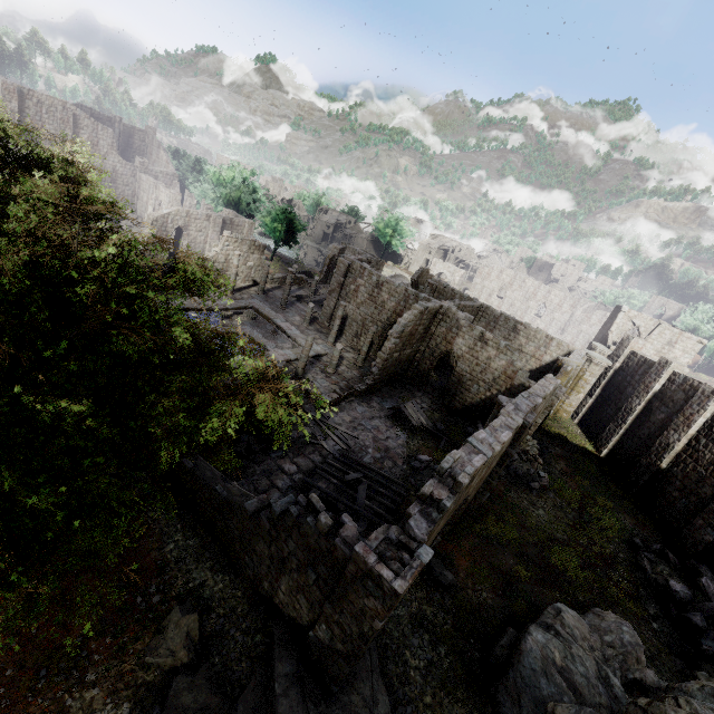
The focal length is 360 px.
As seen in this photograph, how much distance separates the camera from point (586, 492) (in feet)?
73.8

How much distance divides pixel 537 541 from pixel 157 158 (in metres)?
71.3

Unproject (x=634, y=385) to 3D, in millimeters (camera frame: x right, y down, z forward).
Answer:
(21271, 2183, 27391)

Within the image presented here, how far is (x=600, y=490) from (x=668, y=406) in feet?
24.1

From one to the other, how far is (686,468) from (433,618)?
62.4 feet

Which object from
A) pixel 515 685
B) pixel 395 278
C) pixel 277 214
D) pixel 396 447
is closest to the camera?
pixel 515 685

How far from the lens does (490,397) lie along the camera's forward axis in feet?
85.3

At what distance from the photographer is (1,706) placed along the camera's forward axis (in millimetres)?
8211

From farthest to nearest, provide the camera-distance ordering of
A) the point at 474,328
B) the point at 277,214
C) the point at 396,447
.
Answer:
the point at 277,214 > the point at 474,328 > the point at 396,447

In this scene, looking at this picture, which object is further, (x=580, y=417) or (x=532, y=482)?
(x=580, y=417)

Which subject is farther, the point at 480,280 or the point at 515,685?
the point at 480,280

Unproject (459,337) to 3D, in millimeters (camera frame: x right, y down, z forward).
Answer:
(7676, -1468, 26844)

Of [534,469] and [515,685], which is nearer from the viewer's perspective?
[515,685]

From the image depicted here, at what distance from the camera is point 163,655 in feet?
31.8

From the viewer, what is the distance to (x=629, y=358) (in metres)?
29.0

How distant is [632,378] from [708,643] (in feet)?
60.2

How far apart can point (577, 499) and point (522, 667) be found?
13.4 m

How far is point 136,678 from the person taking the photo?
9.26 meters

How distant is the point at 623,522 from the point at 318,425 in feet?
60.6

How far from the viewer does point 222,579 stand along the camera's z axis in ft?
39.3

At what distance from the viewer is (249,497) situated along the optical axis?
12.2m

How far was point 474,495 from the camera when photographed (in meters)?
16.3

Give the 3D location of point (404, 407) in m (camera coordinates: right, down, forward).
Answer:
(3.20, 3.43, 24.12)
